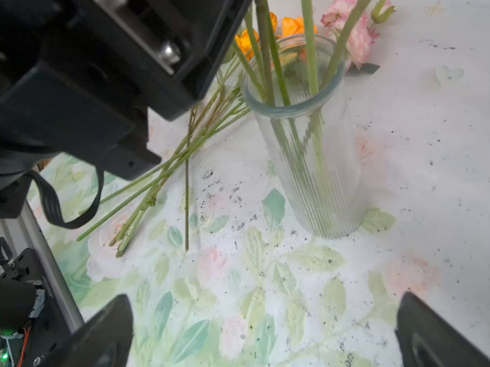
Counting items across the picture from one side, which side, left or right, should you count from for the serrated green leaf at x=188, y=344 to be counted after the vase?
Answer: Right.
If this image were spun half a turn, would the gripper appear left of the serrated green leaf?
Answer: Yes.
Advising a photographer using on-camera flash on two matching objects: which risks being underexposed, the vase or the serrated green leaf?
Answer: The serrated green leaf.
